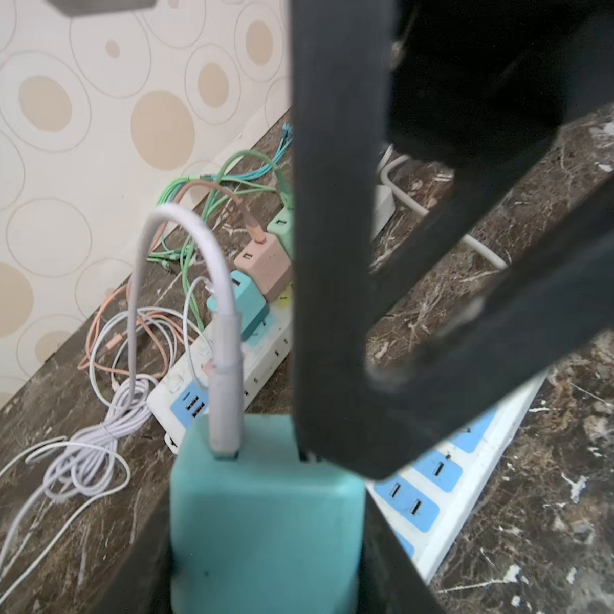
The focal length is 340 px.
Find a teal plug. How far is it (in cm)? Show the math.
Location: (266, 514)
Endpoints: (171, 513), (364, 513)
Span in pixels = 364 - 171 = 193 px
Physical span ~ 3.8 cm
Depth = focal length * physical span / span in pixels = 340 * 3.8 / 193 = 6.7 cm
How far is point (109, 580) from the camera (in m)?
0.062
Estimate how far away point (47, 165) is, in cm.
45.0
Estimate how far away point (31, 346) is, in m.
0.506
